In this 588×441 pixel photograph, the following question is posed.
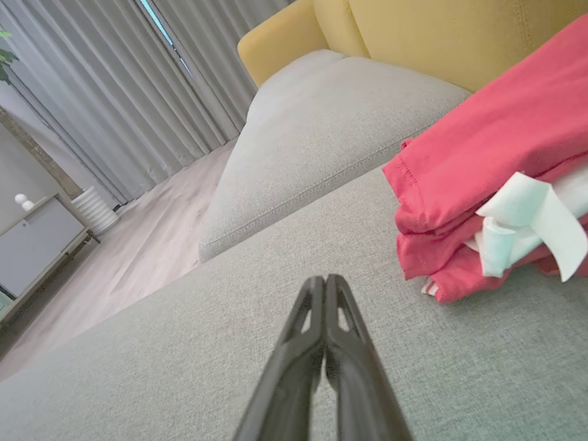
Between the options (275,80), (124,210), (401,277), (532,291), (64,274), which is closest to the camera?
(532,291)

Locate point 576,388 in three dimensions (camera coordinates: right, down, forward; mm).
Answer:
(110, 65, 121)

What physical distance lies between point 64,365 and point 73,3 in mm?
3828

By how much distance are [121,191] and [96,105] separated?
852mm

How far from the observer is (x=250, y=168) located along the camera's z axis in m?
0.725

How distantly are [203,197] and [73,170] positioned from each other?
6.425 ft

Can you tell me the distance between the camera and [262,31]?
8.558ft

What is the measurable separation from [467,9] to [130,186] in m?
3.930

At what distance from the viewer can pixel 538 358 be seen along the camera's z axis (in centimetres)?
13.7

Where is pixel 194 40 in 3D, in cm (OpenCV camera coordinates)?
(-88.0, -159.5, 338.9)

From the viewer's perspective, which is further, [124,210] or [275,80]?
[124,210]

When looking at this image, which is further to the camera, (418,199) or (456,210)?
(418,199)

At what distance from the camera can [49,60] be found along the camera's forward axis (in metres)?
3.422

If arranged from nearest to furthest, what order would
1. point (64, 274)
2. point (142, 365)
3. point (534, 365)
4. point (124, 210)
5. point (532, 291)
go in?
point (534, 365) → point (532, 291) → point (142, 365) → point (64, 274) → point (124, 210)

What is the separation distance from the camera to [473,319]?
167 mm

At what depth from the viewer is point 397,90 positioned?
669mm

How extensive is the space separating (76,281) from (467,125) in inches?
106.54

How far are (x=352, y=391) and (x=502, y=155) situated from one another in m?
0.155

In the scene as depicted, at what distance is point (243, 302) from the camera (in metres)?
0.288

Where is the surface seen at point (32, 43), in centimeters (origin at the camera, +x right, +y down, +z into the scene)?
(-228.8, -154.7, 336.0)

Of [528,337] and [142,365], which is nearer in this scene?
[528,337]

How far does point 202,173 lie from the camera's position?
3.054 meters

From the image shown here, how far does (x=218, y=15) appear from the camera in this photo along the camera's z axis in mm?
3302
